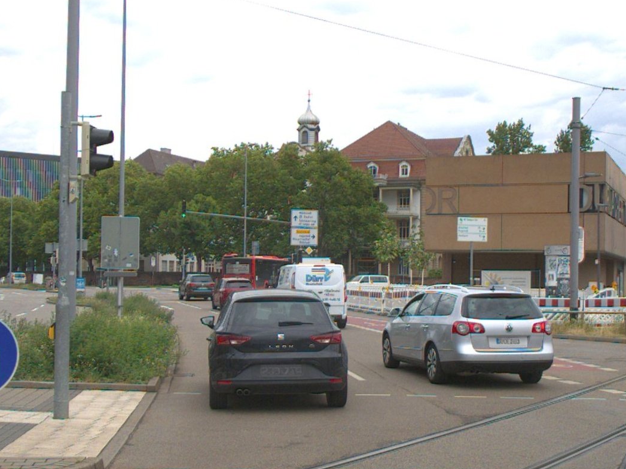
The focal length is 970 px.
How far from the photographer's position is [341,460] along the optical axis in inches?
336

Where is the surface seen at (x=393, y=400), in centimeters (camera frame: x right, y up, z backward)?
(109, -217, -1315)

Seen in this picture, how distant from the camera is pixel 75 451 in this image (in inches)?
349

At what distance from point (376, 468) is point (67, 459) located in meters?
2.73

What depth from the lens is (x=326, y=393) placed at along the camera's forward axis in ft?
36.7

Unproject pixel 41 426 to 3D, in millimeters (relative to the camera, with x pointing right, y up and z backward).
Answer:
(-2952, -1990, -10384)

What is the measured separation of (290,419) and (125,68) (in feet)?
80.2

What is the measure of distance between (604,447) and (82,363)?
27.5 ft

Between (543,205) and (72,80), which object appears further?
(543,205)

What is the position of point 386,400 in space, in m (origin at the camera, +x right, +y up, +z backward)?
(1.01, -2.17, -13.17)

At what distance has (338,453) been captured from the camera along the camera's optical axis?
8926 millimetres

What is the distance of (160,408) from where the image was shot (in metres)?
12.3

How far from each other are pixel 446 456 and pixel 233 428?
8.96 ft

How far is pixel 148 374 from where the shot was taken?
14734 millimetres

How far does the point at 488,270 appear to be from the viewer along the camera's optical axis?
53070 mm

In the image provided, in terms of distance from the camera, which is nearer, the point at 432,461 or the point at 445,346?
the point at 432,461

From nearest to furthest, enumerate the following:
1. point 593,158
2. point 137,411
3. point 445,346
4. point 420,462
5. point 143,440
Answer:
point 420,462 < point 143,440 < point 137,411 < point 445,346 < point 593,158

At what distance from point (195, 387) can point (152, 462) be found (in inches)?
259

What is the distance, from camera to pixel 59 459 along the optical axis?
838 cm

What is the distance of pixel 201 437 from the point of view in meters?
9.95

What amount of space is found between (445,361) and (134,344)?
5116mm

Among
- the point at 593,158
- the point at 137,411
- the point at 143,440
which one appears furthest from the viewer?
the point at 593,158
